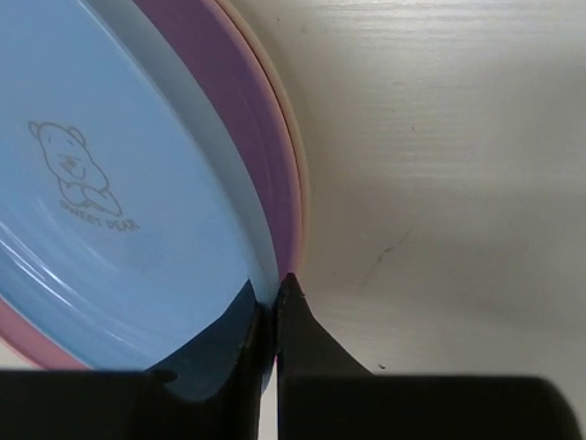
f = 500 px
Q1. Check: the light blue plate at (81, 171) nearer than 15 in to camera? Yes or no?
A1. Yes.

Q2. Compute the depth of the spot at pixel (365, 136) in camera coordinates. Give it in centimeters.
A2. Around 19.1 cm.

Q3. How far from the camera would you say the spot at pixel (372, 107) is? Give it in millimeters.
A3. I'd say 187 mm.

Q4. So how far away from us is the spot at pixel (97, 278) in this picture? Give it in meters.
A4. That's 0.197 m.

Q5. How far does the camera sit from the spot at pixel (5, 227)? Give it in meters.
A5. 0.206 m or so.

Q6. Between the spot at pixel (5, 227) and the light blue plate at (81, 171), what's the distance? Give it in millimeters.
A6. roughly 61 mm

